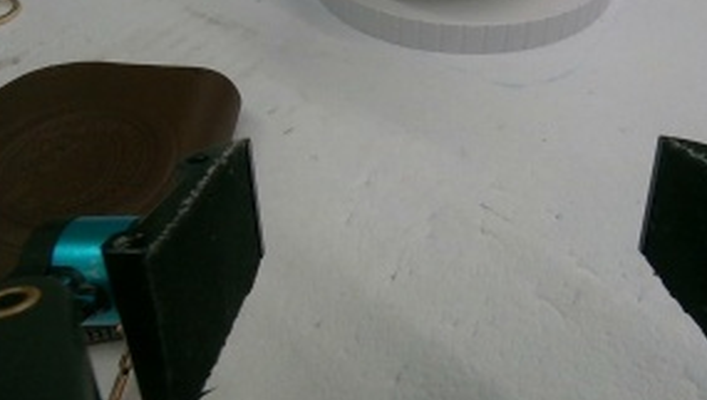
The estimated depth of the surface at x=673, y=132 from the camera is 20.9cm.
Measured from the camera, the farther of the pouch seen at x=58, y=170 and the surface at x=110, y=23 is the surface at x=110, y=23.
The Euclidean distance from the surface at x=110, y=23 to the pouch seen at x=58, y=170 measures 13.1cm.
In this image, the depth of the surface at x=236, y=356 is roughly 15.9cm.
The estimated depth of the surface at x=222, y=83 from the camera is 20.6cm.
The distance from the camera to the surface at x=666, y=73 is 23.4cm.
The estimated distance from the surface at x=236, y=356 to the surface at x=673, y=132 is 18.7cm.
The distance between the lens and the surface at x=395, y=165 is 20.6cm.
